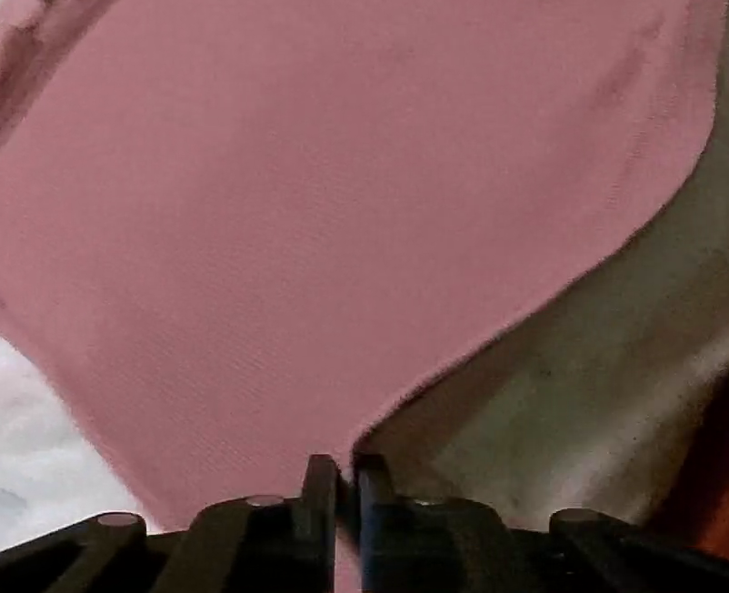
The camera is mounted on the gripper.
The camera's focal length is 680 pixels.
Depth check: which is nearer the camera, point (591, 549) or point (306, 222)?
Looks like point (591, 549).

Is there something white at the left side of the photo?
Yes, a white surface or cloth shows at the lower left.

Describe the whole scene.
A large piece of pink fabric fills most of the view, with the dark fingers of a gripper at the bottom edge. A greyish-green and brownish material lies to the right, with a reddish-orange area in the lower right corner. Something white shows at the lower left.

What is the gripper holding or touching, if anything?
The gripper's fingertips appear to be pinching the edge of a pink cloth.

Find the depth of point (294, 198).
9.9 inches from the camera.

